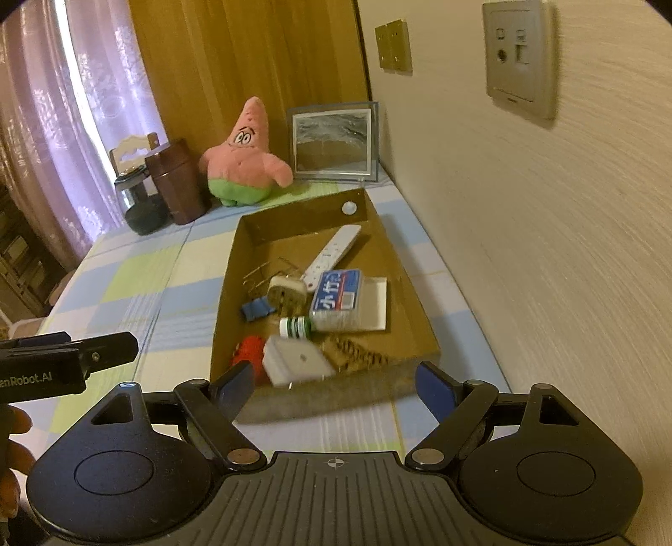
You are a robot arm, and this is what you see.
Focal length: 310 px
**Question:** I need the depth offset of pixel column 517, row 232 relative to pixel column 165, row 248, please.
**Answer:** roughly -15.2 inches

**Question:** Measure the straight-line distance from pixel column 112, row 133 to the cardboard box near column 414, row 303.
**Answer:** roughly 70.1 inches

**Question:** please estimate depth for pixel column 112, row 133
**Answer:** roughly 47.6 inches

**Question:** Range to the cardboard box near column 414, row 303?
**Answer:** roughly 12.4 inches

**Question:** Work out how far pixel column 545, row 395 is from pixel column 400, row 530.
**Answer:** roughly 2.5 inches

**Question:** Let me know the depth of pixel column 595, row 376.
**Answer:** roughly 5.8 inches

